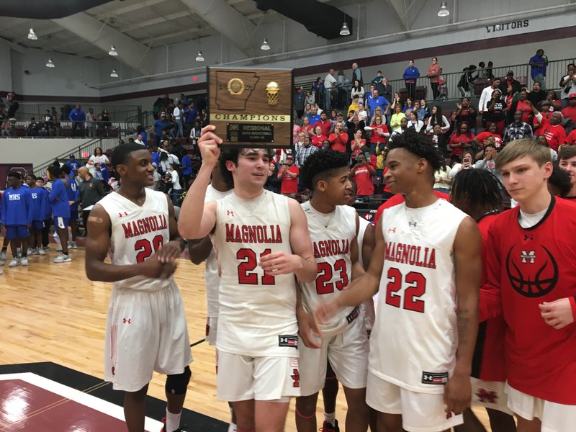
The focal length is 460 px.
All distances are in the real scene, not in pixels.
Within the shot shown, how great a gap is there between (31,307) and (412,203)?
6483 mm

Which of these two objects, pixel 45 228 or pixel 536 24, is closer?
pixel 45 228

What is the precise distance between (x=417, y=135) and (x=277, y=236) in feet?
2.92

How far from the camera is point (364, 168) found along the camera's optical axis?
10.0 meters

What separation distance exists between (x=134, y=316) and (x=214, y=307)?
553 millimetres

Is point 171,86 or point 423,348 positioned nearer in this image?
point 423,348

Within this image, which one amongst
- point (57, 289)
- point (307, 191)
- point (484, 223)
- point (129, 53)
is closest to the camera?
point (484, 223)

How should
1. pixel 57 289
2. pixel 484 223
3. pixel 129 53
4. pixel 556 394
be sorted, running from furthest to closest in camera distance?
1. pixel 129 53
2. pixel 57 289
3. pixel 484 223
4. pixel 556 394

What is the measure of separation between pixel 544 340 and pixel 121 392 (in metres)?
3.42

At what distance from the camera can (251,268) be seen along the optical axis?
95.1 inches

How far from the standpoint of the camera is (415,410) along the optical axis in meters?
2.18

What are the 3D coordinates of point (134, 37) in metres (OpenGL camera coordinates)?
(-8.10, 9.39, -24.34)

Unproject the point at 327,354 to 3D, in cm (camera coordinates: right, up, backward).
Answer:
(24, -82, -274)

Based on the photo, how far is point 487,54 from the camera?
626 inches

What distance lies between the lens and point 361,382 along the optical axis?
260 cm

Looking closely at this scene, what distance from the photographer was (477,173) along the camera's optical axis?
2707 millimetres

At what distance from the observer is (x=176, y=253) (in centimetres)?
267

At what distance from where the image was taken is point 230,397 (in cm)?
232

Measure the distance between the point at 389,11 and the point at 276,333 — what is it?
17.9 metres

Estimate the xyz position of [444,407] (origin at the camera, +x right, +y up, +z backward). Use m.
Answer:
(0.74, -0.90, -2.17)

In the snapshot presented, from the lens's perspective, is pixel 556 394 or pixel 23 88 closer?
pixel 556 394

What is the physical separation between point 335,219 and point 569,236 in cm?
122

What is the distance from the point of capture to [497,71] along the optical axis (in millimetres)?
15750
